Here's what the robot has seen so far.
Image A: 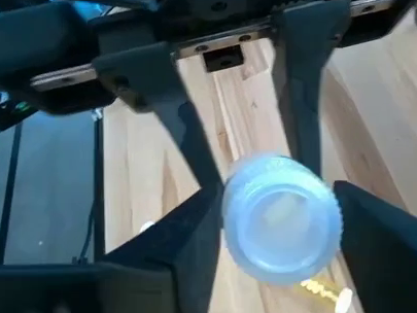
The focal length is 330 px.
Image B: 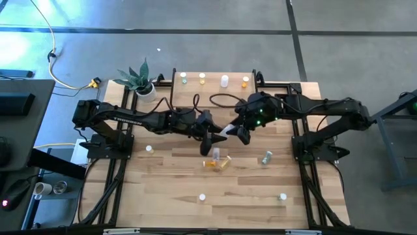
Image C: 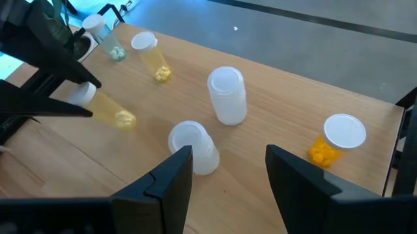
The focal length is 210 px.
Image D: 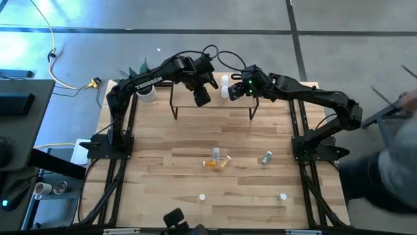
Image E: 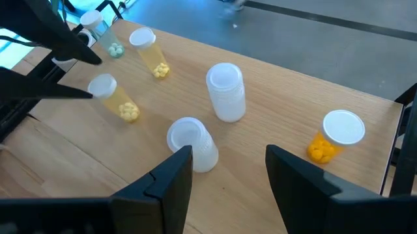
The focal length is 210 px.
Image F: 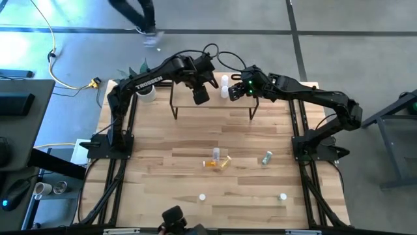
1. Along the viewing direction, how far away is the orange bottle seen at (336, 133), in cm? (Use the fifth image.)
about 14.5 centimeters
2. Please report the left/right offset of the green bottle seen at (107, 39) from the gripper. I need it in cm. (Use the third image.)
left 15.2 centimeters
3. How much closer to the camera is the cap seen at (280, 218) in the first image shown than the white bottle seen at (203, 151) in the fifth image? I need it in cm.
7.1 centimeters
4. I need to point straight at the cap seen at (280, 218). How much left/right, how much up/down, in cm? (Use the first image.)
left 0.2 centimeters, then down 0.2 centimeters
